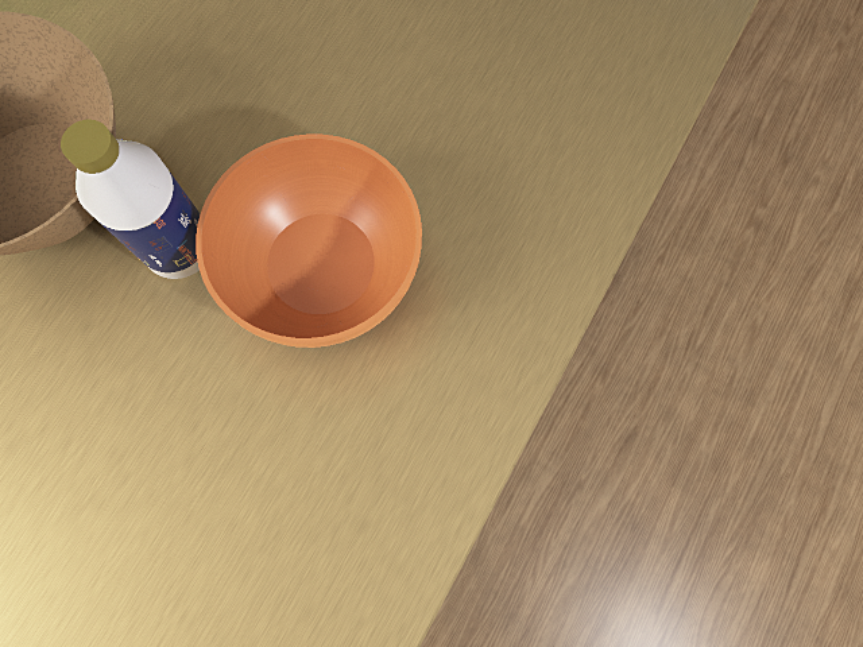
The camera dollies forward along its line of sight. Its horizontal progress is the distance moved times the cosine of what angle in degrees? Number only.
74
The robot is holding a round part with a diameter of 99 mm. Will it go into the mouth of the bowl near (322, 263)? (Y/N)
Y
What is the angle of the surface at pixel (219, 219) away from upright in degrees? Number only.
15
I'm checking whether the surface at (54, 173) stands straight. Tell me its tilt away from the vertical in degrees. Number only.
90
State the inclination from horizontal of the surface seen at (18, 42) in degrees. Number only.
68
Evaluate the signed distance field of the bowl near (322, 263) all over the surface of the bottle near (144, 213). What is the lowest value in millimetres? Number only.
9
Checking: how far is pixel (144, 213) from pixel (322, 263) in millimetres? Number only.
149
